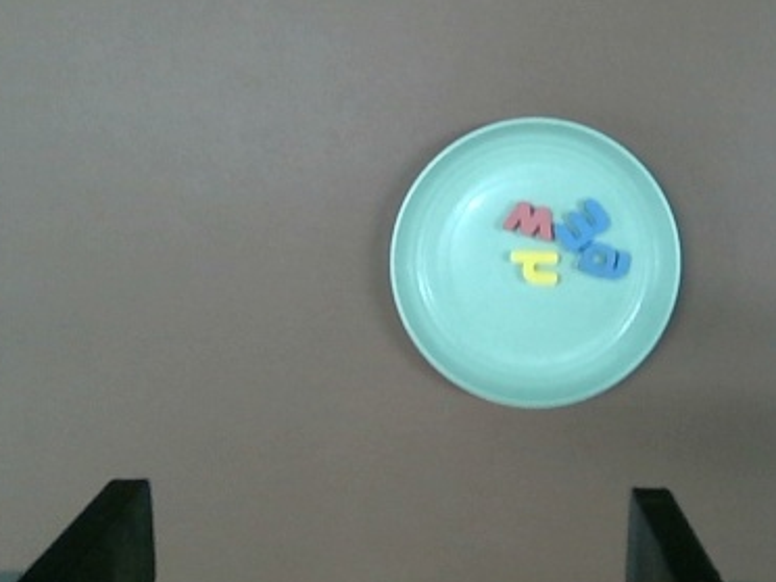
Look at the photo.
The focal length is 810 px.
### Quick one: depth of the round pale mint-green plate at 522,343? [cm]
I'd estimate 57.9 cm.

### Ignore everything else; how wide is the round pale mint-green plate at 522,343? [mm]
Roughly 199 mm.

